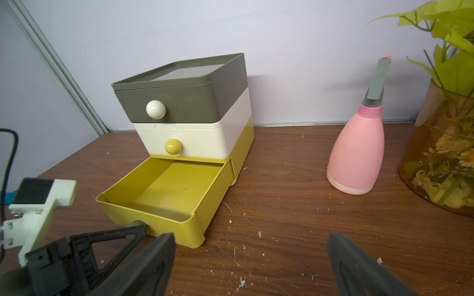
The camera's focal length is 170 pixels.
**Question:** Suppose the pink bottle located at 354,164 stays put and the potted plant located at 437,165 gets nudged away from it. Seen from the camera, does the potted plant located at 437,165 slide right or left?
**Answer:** Right.

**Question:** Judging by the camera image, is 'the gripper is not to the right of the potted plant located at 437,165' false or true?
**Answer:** True.

